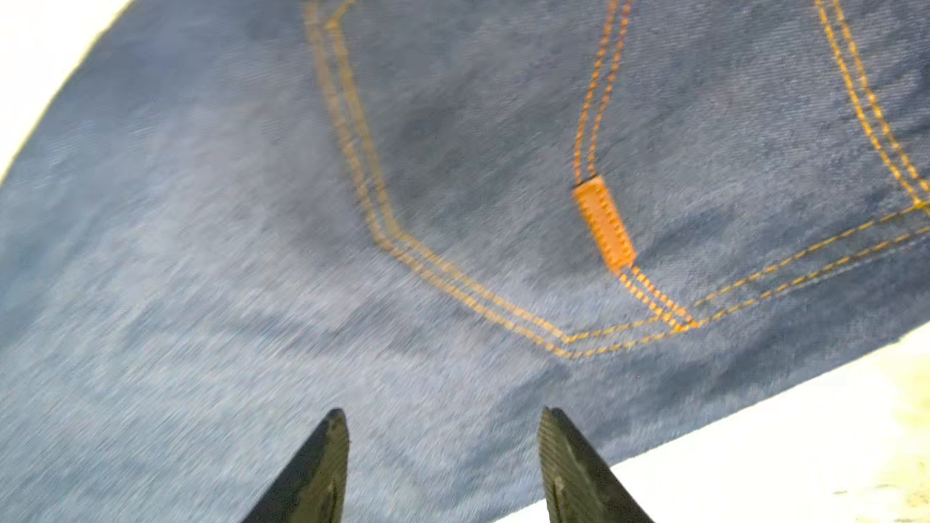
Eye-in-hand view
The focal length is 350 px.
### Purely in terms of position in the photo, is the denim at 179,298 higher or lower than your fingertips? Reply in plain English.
The denim at 179,298 is higher in the photo.

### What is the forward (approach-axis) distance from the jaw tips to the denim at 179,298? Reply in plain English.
Counting only the direction the gripper points, the denim at 179,298 is ahead of the jaw tips by 0.062 m.

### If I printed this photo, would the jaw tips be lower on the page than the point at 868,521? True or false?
False.

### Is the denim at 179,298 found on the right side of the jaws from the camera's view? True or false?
false

